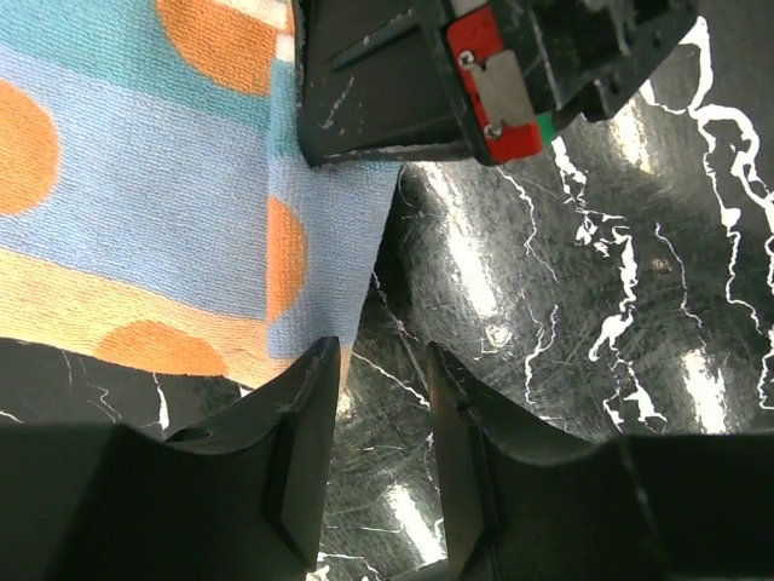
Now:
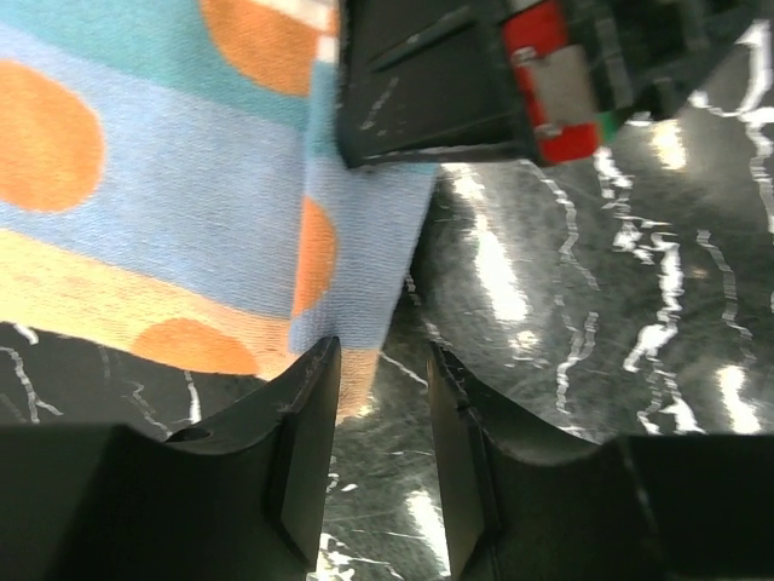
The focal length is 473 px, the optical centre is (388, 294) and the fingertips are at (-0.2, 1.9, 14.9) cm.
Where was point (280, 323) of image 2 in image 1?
[247, 323]
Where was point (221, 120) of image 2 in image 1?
[181, 120]
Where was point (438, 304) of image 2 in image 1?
[405, 300]
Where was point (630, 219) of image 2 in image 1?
[588, 213]
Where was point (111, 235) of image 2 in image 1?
[70, 238]
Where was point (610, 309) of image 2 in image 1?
[572, 301]
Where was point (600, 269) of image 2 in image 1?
[562, 262]
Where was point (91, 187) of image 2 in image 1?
[47, 188]
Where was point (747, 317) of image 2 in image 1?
[700, 306]
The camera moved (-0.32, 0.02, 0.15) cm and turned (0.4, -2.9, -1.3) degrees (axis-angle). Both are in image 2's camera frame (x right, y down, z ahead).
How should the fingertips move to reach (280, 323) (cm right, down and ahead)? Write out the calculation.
In image 1: (247, 323)
Lens distortion: small
With the camera's turn undone = (247, 323) rotated by (-0.4, 2.9, 1.3) degrees = (272, 323)
Disparity in x = 272 − 280 = -8 px, too small to triangulate
Estimated depth ≈ 15.6 cm
Right of the camera = (x − centre x) × depth / focal length = (280 − 388) × 15.6 / 473 = -3.6 cm
Down from the camera = (y − centre y) × depth / focal length = (323 − 294) × 15.6 / 473 = 1.0 cm
Offset = (right, down, depth) − fingertips = (-3.6, 1.0, 15.6) − (-0.2, 1.9, 14.9) = (-3.4, -0.9, 0.7) cm
Between the fingers? maybe
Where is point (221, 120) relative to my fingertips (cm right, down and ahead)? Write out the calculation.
In image 1: (181, 120)
Lens distortion: small
With the camera's turn undone = (181, 120) rotated by (-0.4, 2.9, 1.3) degrees = (213, 123)
Disparity in x = 213 − 221 = -8 px, too small to triangulate
Estimated depth ≈ 13.9 cm
Right of the camera = (x − centre x) × depth / focal length = (221 − 388) × 13.9 / 473 = -4.9 cm
Down from the camera = (y − centre y) × depth / focal length = (120 − 294) × 13.9 / 473 = -5.1 cm
Offset = (right, down, depth) − fingertips = (-4.9, -5.1, 13.9) − (-0.2, 1.9, 14.9) = (-4.7, -7.0, -1.0) cm
Between the fingers? no
